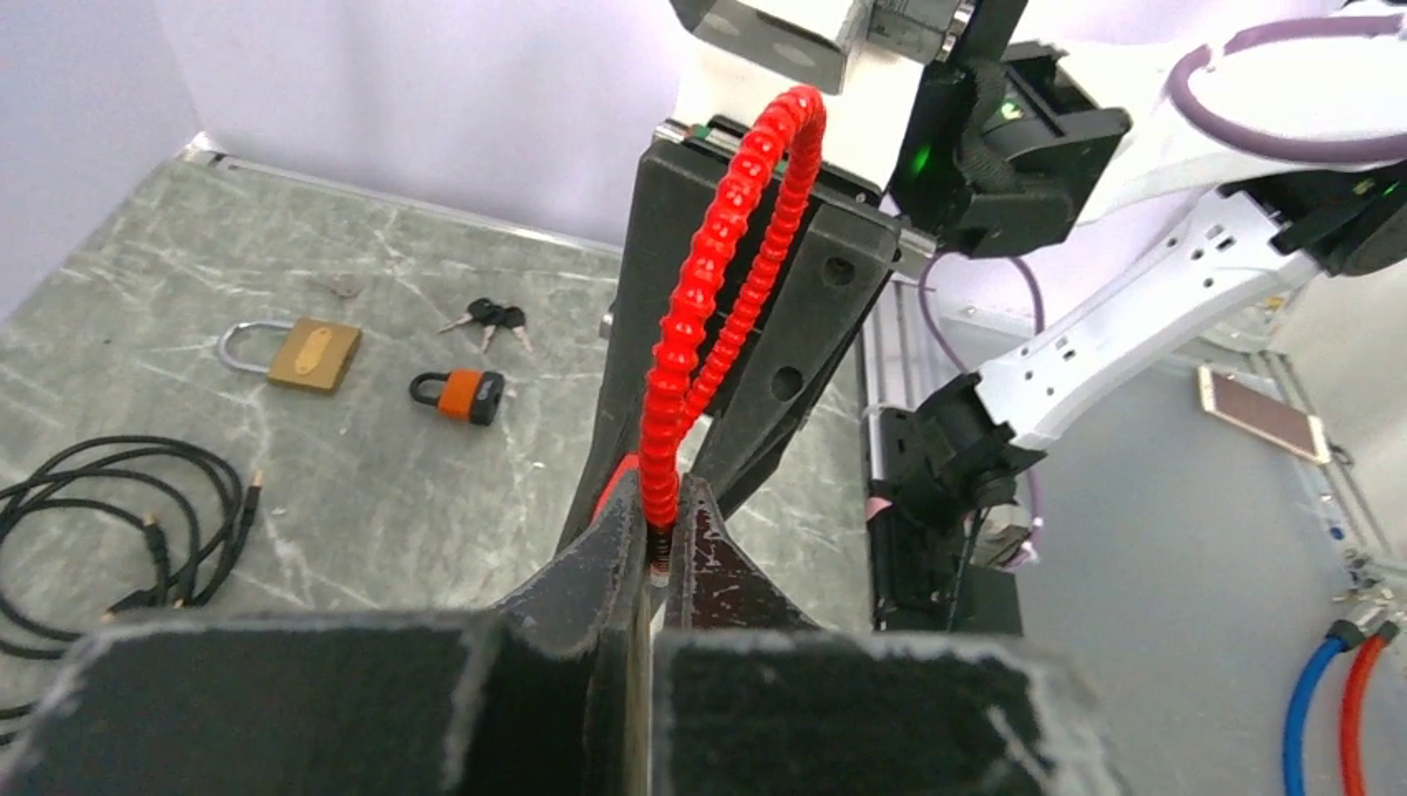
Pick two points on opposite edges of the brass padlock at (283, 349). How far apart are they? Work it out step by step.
Actual size ≈ 11.2 cm
Opposite edges: (219, 338), (348, 361)
Size in pixels = √((348 - 219)² + (361 - 338)²) = 131 px
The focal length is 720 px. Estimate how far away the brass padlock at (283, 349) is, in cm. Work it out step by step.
Depth = focal length · actual size / size in pixels = 720 · 11.2 / 131 = 61.6 cm
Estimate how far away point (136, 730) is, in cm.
3.1
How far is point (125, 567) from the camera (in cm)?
46.6
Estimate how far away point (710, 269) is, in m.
0.102
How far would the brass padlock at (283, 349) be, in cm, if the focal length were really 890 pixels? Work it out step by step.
Depth = focal length · actual size / size in pixels = 890 · 11.2 / 131 = 76.1 cm
